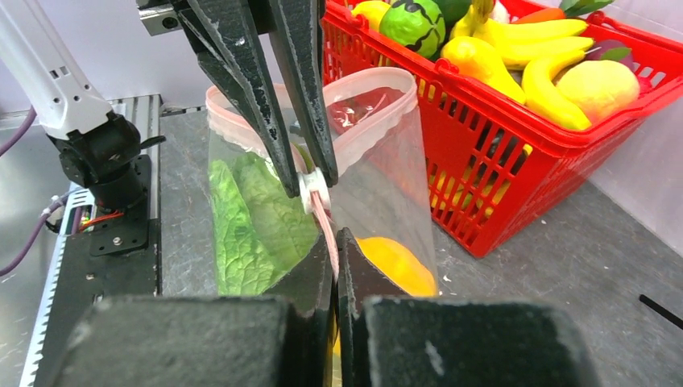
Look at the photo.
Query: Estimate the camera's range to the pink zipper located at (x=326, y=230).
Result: 12.1 cm or so.
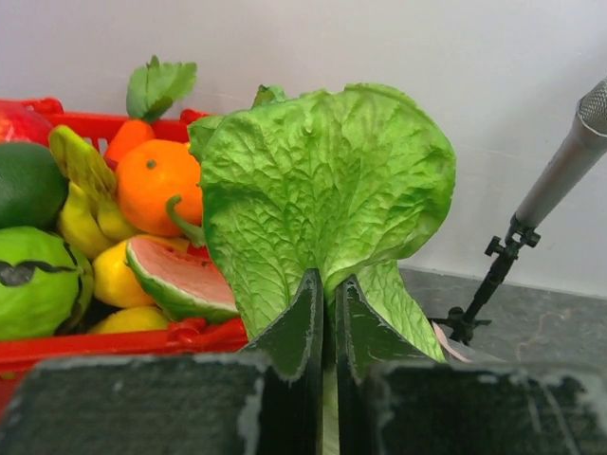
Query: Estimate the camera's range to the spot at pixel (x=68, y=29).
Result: 53.8 cm or so.
